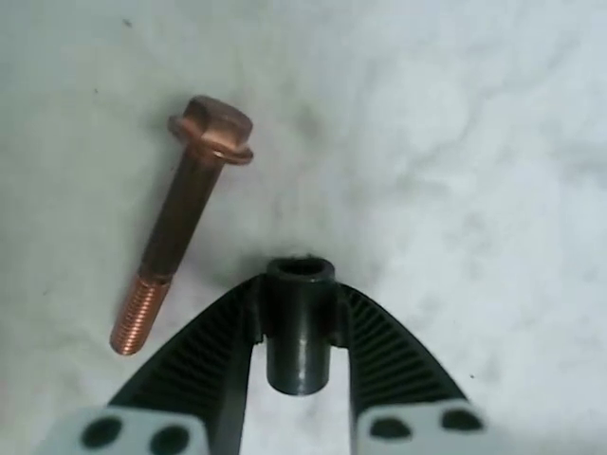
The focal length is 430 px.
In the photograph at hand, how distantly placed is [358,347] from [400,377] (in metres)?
0.013

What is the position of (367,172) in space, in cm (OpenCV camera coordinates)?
(1.6, -1.6, 12.3)

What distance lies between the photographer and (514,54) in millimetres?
111

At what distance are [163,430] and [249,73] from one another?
85 mm

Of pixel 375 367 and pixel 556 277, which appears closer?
pixel 375 367

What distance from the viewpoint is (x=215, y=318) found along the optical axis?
0.111 meters

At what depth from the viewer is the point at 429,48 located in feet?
0.362

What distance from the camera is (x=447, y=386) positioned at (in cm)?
9.0

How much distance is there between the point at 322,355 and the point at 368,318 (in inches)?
0.99

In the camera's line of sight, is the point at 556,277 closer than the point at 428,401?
No

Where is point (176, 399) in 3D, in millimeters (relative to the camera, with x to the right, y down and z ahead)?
(-27, 34, 86)

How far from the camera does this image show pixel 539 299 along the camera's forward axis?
13.9 centimetres

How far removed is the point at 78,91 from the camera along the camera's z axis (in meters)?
0.112

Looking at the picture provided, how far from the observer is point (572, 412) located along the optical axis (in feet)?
0.514

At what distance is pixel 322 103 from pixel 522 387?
120 millimetres

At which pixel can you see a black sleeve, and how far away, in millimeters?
[301,333], 122 millimeters

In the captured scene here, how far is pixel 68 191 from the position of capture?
12.1 centimetres
